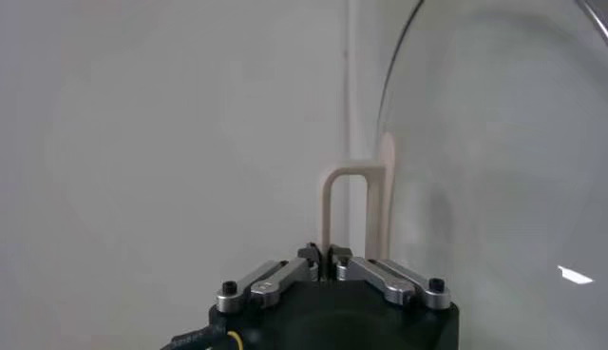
Input: For this photo, is the spot at (30, 247) or the lid at (494, 144) closer to the camera? Return JSON.
Output: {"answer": "lid at (494, 144)"}
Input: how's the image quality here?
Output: it's a bit soft and dim, with greyish, muted colours.
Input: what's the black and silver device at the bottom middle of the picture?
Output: gripper
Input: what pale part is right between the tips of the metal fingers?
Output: handle
